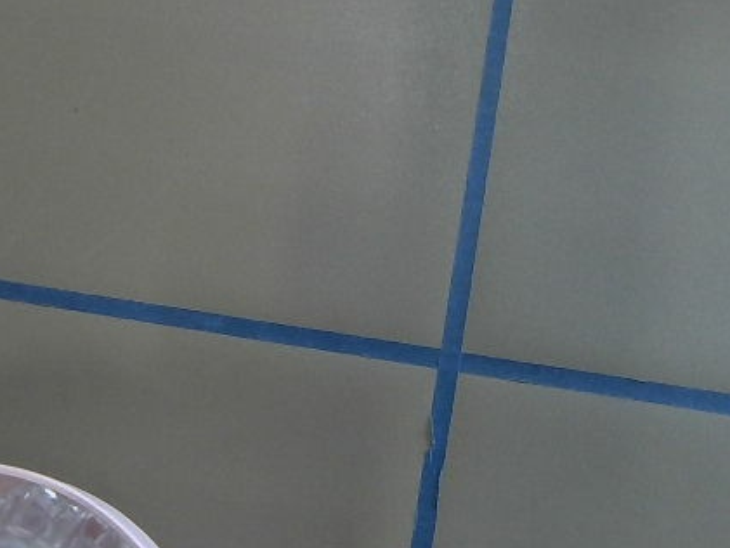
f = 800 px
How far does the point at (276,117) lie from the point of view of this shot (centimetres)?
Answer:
It's roughly 43 centimetres from the lens.
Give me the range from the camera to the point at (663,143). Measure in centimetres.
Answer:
42 centimetres, roughly.
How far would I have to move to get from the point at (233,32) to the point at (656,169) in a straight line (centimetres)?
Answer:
Roughly 23 centimetres in a straight line.
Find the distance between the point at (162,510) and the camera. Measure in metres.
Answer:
Roughly 0.39 metres from the viewpoint.
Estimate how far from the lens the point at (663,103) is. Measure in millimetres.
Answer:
419 millimetres, roughly.
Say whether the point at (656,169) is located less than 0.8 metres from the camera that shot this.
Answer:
Yes.
